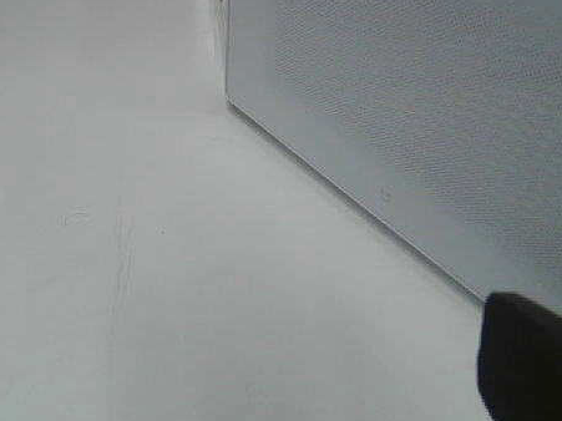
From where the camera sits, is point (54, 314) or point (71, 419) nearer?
point (71, 419)

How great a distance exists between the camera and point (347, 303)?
1.370ft

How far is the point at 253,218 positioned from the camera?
0.459 m

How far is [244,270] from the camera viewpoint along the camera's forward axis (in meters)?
0.428

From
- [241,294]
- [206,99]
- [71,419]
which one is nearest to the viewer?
[71,419]

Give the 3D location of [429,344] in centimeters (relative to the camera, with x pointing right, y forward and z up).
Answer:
(9.4, 40.3, -8.5)

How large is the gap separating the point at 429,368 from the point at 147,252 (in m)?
0.201

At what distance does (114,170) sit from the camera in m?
0.481

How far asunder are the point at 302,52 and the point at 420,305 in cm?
19.1

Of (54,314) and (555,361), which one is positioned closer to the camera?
(555,361)

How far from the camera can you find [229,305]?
0.409 meters

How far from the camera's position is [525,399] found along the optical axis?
111 mm

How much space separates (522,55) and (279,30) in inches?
7.18

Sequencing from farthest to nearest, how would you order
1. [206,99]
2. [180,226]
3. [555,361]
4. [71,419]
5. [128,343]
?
1. [206,99]
2. [180,226]
3. [128,343]
4. [71,419]
5. [555,361]

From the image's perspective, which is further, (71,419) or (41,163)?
(41,163)

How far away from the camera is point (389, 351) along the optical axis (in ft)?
1.302

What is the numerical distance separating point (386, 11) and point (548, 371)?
0.964ft

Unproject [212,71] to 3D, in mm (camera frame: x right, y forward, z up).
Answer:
(-64, 571, 130)

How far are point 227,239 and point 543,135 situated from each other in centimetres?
21.8

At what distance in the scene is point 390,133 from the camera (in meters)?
0.405

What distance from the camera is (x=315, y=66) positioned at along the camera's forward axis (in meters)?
0.429

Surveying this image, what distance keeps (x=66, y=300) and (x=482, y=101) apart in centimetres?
28.4

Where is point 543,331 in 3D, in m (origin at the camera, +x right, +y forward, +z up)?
(0.042, 0.105, -0.020)
